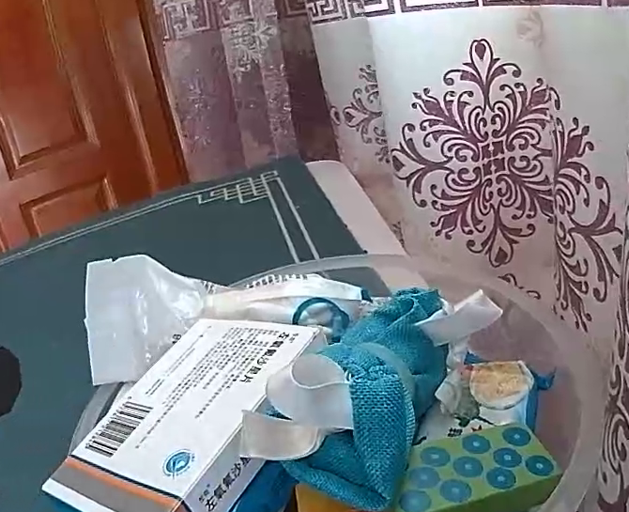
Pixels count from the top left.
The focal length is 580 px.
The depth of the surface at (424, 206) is thirty-six centimetres.
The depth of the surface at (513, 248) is thirty-seven centimetres.
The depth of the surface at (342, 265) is thirty-three centimetres.
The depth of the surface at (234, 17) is fifty-nine centimetres.
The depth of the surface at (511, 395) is twenty-two centimetres.
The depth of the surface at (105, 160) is one hundred seven centimetres.
